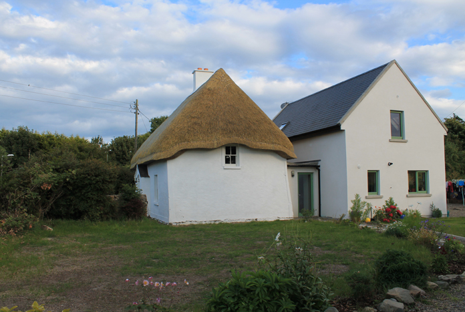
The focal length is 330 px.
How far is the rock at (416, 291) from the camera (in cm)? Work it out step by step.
Edges: (408, 286), (425, 295)
Real size ≈ 28.3 cm
Apparent size = sqrt((425 - 408)^2 + (295 - 286)^2) = 19 px
Depth = focal length * real size / apparent size = 330 * 28.3 / 19 = 491.5 cm
